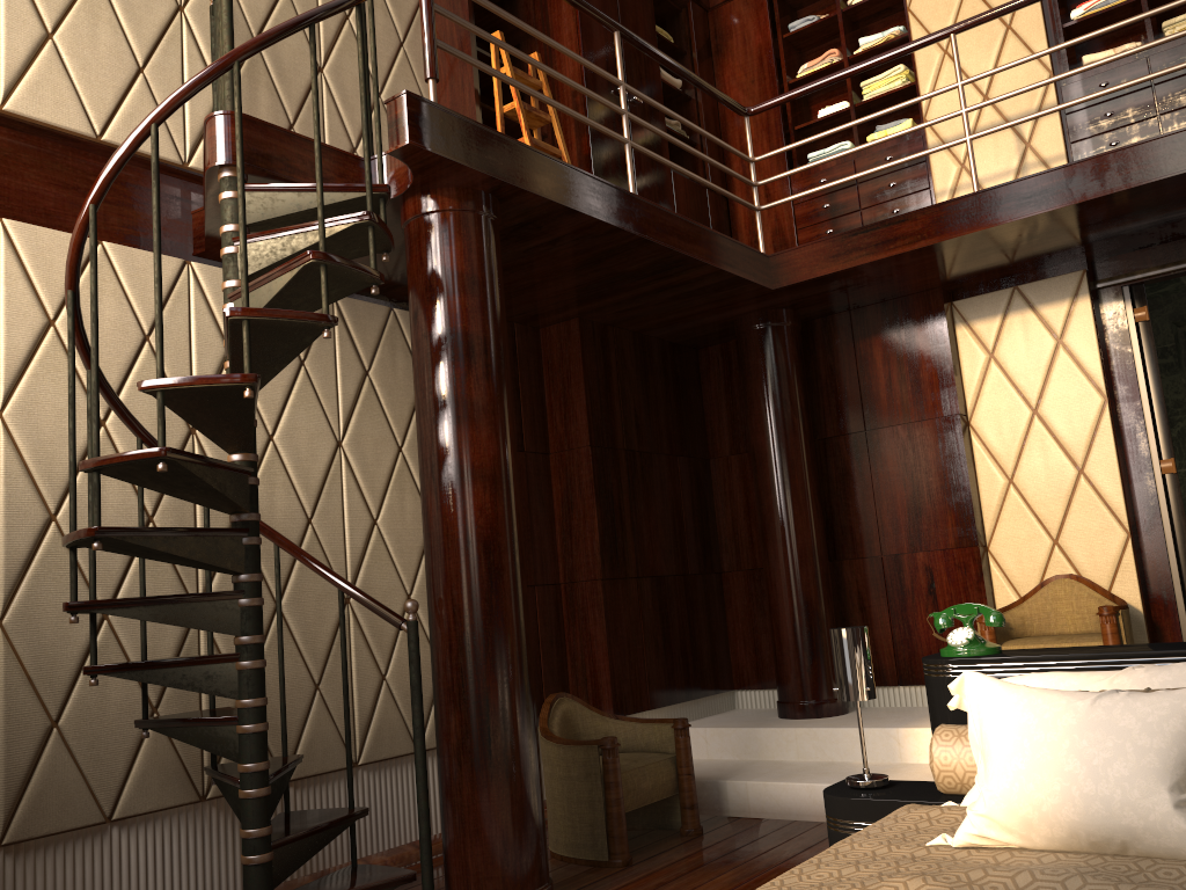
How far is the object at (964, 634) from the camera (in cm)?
269.0
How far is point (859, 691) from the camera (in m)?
2.546
